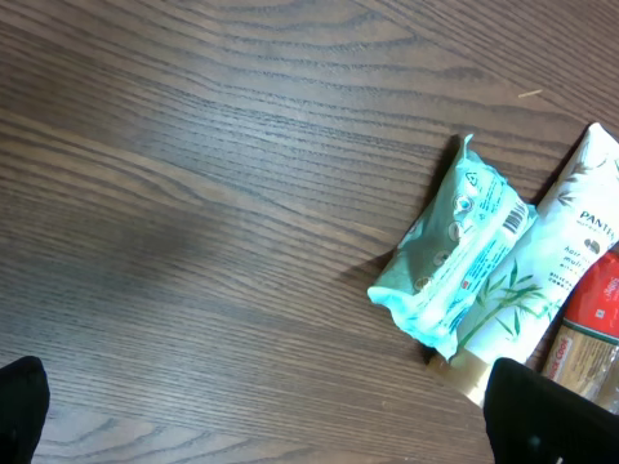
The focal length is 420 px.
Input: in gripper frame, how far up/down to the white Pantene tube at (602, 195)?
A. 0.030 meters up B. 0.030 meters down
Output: B
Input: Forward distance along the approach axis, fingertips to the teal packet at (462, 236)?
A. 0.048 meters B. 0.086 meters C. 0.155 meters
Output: C
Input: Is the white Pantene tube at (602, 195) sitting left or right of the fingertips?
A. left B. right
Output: B
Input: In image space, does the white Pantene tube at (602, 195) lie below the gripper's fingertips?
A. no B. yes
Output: A
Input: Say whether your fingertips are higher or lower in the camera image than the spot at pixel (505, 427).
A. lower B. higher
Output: B
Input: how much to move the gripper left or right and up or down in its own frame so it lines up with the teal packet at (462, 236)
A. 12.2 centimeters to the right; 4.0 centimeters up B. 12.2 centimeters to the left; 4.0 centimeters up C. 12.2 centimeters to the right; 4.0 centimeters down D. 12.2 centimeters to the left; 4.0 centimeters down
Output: C
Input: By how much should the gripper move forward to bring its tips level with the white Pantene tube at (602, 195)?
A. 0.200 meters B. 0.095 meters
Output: A
